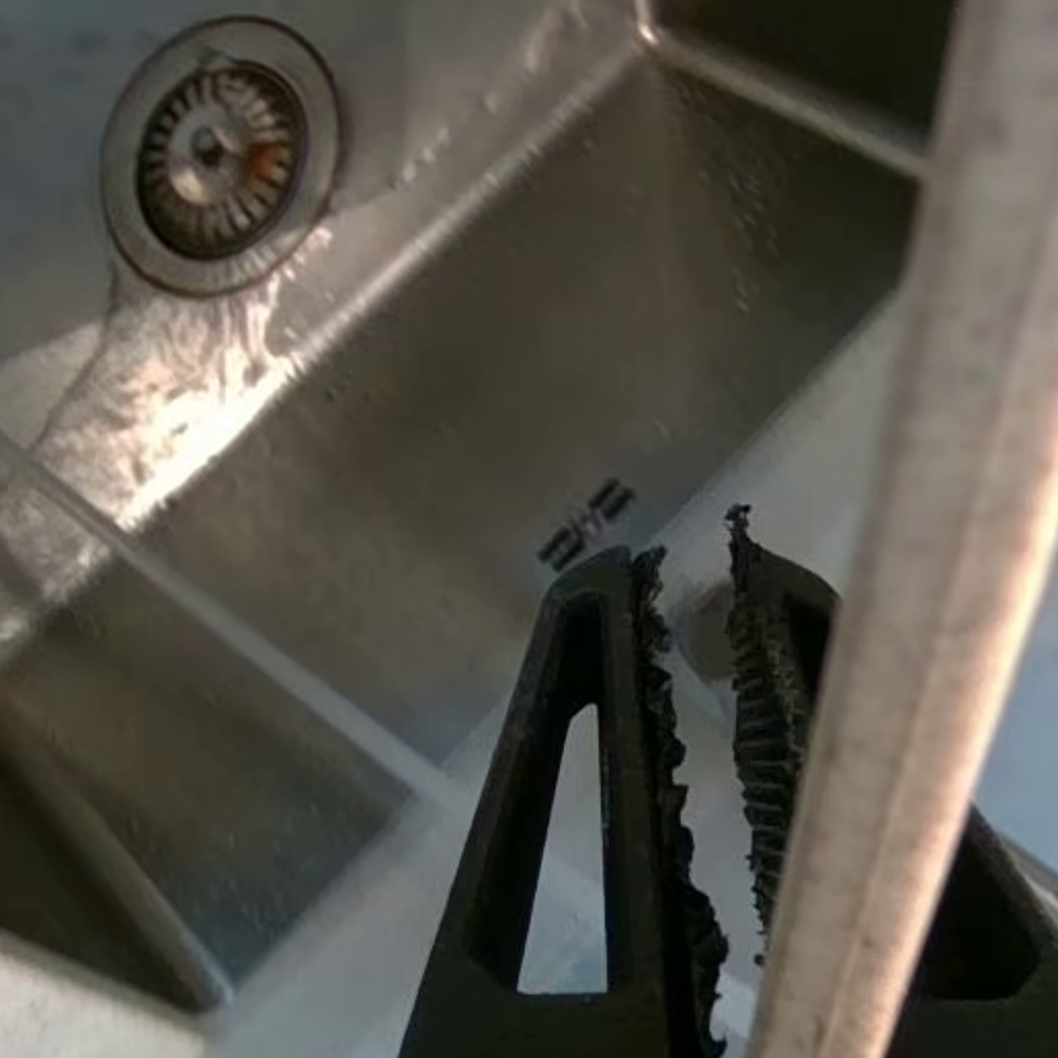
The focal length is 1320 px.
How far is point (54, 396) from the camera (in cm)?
54.6
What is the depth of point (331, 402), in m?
0.616
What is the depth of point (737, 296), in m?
0.604
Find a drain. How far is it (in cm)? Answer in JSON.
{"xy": [224, 117], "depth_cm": 53.2}
